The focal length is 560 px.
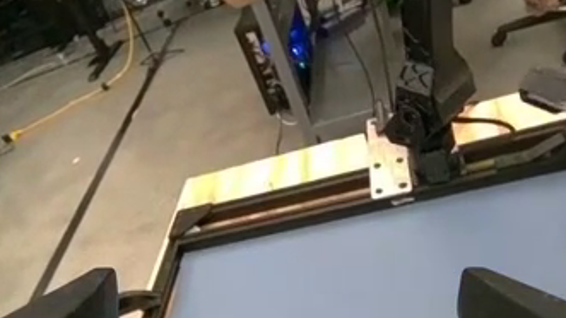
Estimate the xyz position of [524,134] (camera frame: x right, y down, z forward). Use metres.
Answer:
(0.282, -0.028, 0.677)

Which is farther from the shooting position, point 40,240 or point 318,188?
point 40,240

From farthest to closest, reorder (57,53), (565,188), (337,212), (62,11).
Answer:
(57,53), (62,11), (337,212), (565,188)

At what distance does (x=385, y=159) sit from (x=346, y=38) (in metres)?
1.979

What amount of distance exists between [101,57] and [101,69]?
94 mm

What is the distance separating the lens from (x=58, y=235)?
2.401 meters

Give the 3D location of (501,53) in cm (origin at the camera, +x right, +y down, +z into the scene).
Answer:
(86.0, -41.2, 229.4)

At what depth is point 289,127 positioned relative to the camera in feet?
7.922

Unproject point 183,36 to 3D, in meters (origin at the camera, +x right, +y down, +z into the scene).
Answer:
(-0.719, -0.872, 3.992)

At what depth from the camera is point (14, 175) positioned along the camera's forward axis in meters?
3.132

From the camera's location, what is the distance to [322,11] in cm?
266.8

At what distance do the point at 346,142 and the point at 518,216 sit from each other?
28.2 cm

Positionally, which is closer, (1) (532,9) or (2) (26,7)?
(1) (532,9)

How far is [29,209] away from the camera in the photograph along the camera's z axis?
2696 millimetres

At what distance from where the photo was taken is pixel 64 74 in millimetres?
4291

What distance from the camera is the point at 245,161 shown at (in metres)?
2.328

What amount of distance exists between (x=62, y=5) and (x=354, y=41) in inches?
92.37

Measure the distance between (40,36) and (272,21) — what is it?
3197 millimetres

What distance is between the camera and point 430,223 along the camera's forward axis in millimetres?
649

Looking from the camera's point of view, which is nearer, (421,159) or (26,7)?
(421,159)

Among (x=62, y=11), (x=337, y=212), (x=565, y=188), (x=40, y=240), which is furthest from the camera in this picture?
(x=62, y=11)

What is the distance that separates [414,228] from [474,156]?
0.392ft

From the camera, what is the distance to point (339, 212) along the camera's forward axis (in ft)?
2.291
